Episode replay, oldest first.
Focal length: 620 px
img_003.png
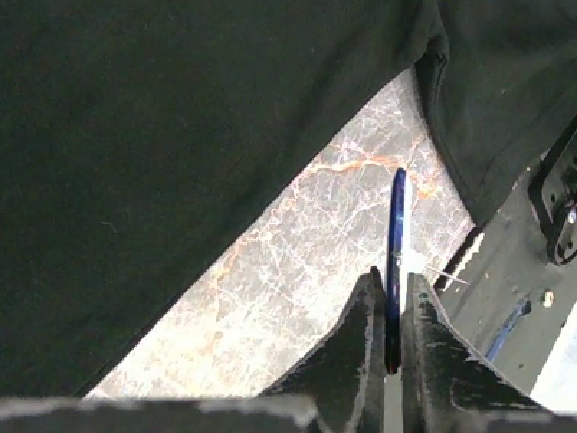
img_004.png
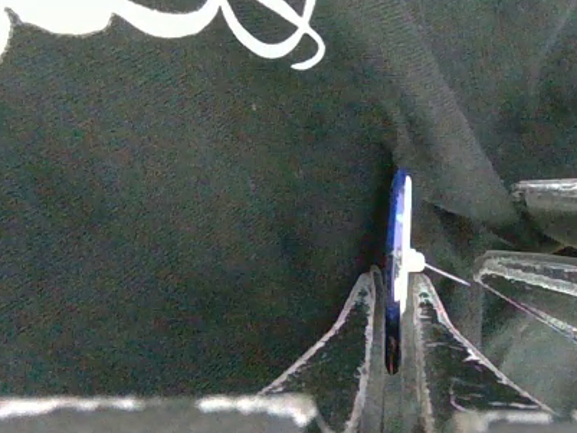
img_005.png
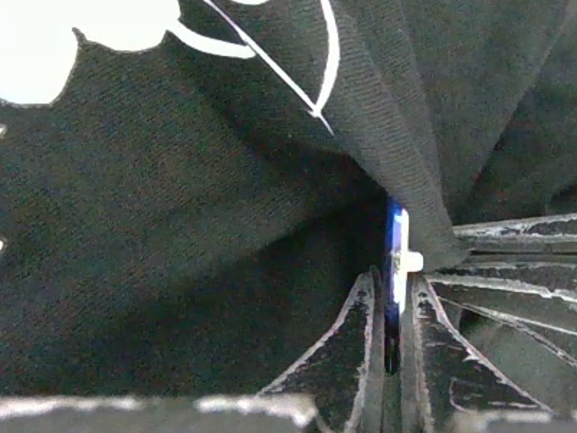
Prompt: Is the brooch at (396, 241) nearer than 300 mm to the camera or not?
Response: yes

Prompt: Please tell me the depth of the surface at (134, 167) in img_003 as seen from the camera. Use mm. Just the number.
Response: 211

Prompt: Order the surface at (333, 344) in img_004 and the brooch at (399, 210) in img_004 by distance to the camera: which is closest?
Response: surface at (333, 344) in img_004

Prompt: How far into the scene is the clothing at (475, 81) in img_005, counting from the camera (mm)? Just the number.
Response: 152

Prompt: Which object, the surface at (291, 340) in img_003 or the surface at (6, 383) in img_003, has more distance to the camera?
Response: surface at (291, 340) in img_003

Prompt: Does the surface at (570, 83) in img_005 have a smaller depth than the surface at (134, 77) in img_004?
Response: no

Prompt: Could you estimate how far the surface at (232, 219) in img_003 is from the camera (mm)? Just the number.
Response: 234

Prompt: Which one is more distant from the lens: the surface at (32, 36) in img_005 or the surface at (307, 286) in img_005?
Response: surface at (307, 286) in img_005

